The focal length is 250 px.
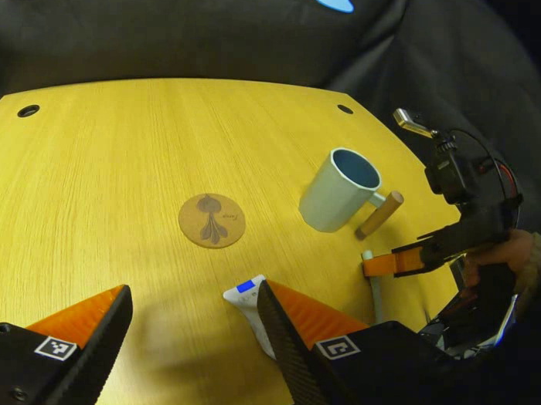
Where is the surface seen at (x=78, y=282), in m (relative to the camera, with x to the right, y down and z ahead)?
(-0.163, 0.089, 0.161)

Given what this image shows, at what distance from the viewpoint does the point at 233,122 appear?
413 mm

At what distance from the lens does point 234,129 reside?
15.60 inches

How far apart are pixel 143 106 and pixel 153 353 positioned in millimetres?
443

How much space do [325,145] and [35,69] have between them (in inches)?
28.44

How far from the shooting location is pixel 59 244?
0.573ft

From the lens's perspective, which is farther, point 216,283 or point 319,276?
point 319,276

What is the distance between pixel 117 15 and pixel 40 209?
1.771ft

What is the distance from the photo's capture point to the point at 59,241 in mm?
177

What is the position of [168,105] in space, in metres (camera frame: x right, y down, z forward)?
(-0.185, -0.212, 0.405)

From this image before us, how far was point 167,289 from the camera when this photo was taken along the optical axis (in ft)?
0.636

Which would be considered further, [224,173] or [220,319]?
[224,173]

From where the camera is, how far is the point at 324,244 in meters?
0.290

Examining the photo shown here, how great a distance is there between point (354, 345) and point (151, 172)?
11.38 inches

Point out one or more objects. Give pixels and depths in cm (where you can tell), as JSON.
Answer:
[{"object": "round cork coaster", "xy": [211, 220], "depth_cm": 25.8}, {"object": "cup", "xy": [339, 189], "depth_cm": 24.7}, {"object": "toothpaste tube", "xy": [252, 301]}, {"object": "toothbrush", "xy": [374, 285], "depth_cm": 26.2}]

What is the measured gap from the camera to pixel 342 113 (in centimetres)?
61.7

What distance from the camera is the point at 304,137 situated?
1.471 ft

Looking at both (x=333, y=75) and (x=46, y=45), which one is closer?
(x=46, y=45)
